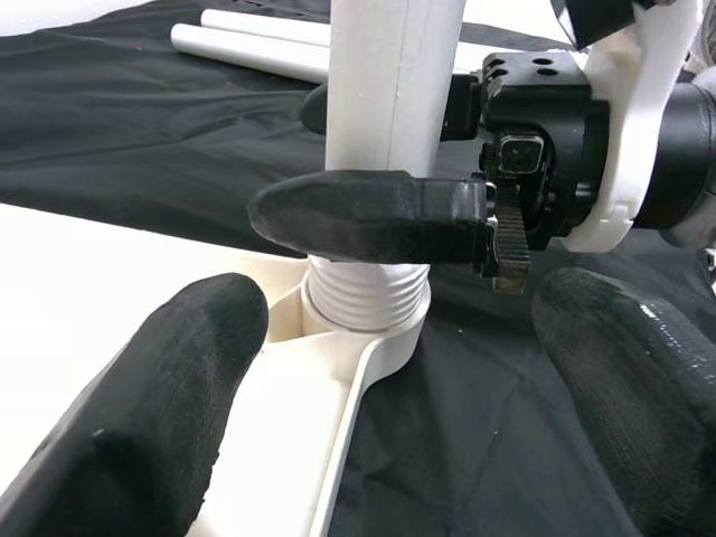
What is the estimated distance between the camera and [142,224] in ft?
0.874

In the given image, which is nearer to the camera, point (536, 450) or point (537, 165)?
point (537, 165)

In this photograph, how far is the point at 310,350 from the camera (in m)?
0.177

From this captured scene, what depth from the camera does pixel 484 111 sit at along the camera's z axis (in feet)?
0.462

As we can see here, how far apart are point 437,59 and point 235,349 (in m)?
0.094

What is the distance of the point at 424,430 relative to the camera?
18.4 centimetres

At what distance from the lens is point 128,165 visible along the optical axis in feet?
1.014

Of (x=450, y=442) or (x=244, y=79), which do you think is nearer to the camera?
(x=450, y=442)

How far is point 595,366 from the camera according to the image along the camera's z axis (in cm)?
7.7

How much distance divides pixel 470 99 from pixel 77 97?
1.160 ft

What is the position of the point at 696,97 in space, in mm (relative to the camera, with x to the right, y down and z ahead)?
(99, -50, 133)

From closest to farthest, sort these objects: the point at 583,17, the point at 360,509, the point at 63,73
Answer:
the point at 583,17 < the point at 360,509 < the point at 63,73

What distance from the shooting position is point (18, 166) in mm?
297

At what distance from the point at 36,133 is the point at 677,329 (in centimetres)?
40.0

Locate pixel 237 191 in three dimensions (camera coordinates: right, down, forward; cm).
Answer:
(-8.1, -4.9, 29.5)

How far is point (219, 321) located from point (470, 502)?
13.0 cm

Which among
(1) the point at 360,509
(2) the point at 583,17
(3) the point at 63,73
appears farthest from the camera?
(3) the point at 63,73

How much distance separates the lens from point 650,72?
0.364 feet

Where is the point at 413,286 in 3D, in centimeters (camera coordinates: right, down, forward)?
(2.0, 0.8, 17.2)

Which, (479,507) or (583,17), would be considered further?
(479,507)

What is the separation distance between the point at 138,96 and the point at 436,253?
1.197 feet

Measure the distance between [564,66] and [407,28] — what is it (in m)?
0.056

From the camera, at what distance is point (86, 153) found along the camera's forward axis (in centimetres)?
31.5
